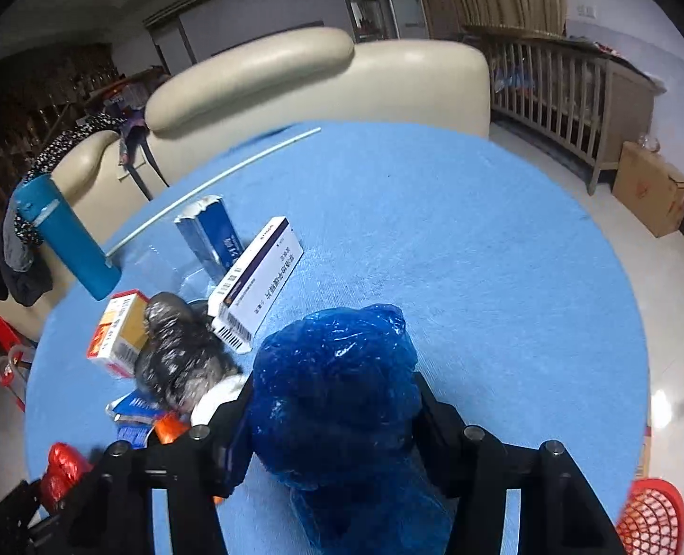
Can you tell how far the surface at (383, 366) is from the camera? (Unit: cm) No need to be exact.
8 centimeters

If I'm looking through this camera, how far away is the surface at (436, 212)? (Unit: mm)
299 millimeters

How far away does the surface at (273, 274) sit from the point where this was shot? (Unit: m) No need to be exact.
0.25 meters

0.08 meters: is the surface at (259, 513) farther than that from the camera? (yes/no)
yes

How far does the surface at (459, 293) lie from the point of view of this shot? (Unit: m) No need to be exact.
0.22 meters

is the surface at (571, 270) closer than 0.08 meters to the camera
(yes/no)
no

